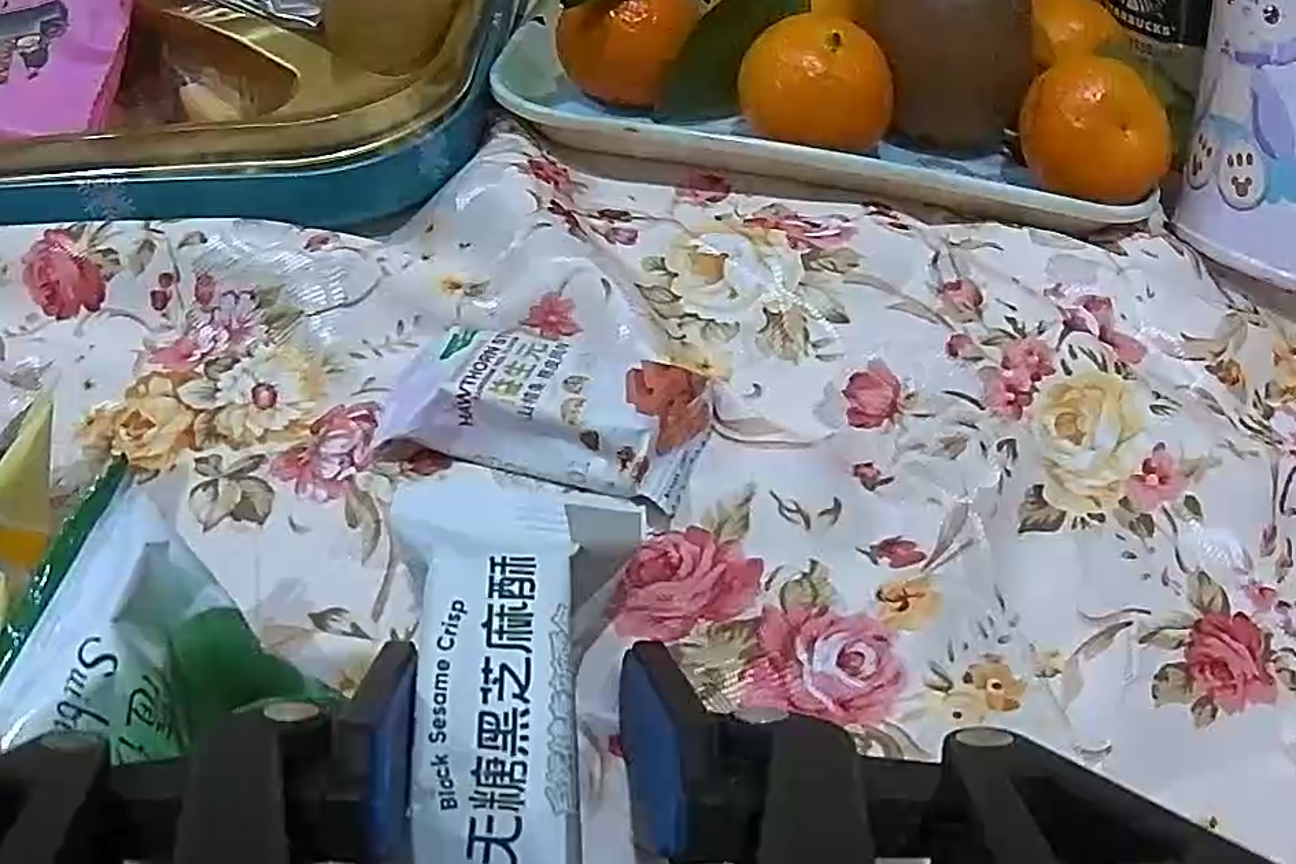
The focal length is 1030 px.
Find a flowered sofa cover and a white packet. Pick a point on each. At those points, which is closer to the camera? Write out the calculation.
Flowered sofa cover: at (1274, 565), depth ≈ 16.7 cm
White packet: at (558, 410), depth ≈ 19.6 cm
Comparison: 16.7 < 19.6
Closer: flowered sofa cover
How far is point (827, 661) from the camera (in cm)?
16.6
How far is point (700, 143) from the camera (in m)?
0.245
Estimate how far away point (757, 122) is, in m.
0.250
